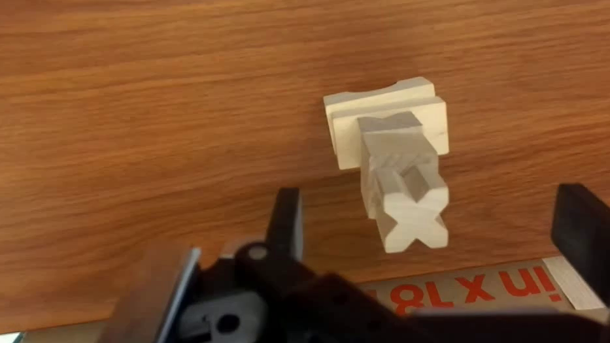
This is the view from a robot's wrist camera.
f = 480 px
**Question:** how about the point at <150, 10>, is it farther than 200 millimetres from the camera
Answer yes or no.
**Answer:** Yes.

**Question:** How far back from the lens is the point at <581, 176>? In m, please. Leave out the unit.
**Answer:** 0.300

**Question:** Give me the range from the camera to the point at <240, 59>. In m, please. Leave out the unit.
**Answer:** 0.279

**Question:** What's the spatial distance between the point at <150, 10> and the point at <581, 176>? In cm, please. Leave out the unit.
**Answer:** 28.4

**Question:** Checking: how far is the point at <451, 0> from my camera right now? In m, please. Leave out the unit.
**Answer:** 0.265

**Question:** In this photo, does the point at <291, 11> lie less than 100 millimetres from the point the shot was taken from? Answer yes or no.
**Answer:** No.

